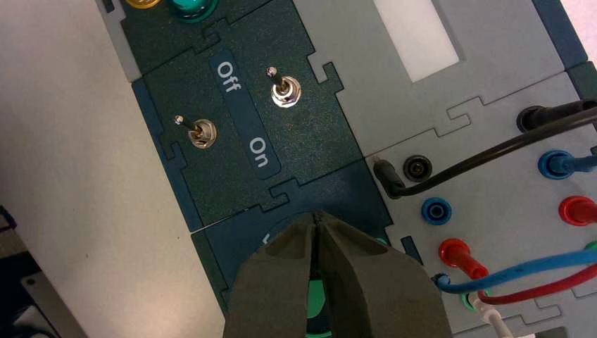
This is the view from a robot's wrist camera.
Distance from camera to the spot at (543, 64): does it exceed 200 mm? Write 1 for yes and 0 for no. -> 0
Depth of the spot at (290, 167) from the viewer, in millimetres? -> roughly 163 mm
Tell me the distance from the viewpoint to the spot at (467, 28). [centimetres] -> roughly 14.4 cm
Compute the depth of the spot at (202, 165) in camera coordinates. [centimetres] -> roughly 17.3 cm
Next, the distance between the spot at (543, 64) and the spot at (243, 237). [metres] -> roughly 0.172 m
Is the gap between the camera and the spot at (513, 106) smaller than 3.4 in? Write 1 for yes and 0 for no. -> 0
